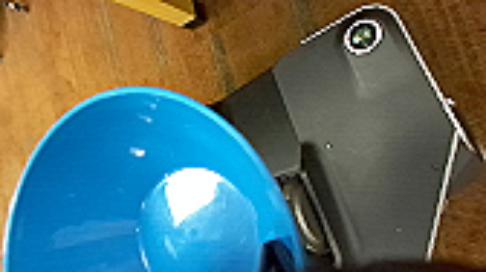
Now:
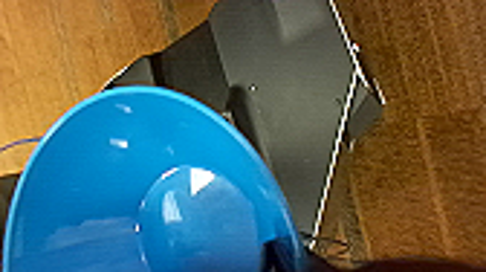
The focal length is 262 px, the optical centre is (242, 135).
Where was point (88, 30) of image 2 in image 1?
[144, 73]
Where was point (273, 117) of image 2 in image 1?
[353, 178]
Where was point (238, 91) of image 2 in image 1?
[311, 147]
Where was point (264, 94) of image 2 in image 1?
[342, 153]
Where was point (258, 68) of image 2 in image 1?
[334, 125]
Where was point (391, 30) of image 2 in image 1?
[476, 64]
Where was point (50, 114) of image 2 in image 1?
hidden
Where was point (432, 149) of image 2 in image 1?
out of view
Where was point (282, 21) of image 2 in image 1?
[359, 77]
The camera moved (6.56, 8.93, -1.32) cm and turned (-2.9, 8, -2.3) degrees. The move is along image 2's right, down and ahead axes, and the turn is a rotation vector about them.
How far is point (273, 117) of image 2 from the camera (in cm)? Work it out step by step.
Same point in image 1: (353, 178)
Lens distortion: small
Without the rotation = (353, 178) rotated by (2.9, -8, 2.3) degrees = (310, 166)
Shift in y = 166 - 117 = 49 px
Pixels from centre = 166 - 135 = 31 px
Depth = (focal length * move down - pixels from centre * move ahead) / shift = (262 * 8.93 - 31 * (-1.32)) / 49 = (2339.66 - (-40.92)) / 49 = 2380.58 / 49 = 48.6 cm
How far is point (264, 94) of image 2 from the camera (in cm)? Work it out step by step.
Same point in image 1: (342, 153)
Lens distortion: small
Without the rotation = (342, 153) rotated by (2.9, -8, 2.3) degrees = (301, 142)
Shift in y = 142 - 94 = 48 px
Pixels from centre = 142 - 135 = 7 px
Depth = (focal length * move down - pixels from centre * move ahead) / shift = (262 * 8.93 - 7 * (-1.32)) / 48 = (2339.66 - (-9.24)) / 48 = 2348.9 / 48 = 48.9 cm
